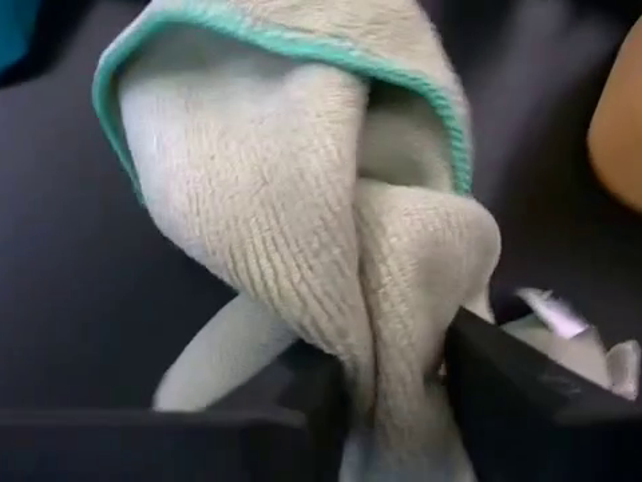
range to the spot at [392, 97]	9.9 cm
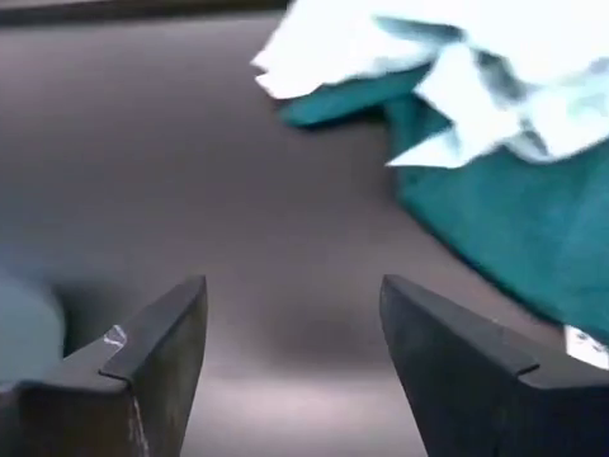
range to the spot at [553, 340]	32.7 cm
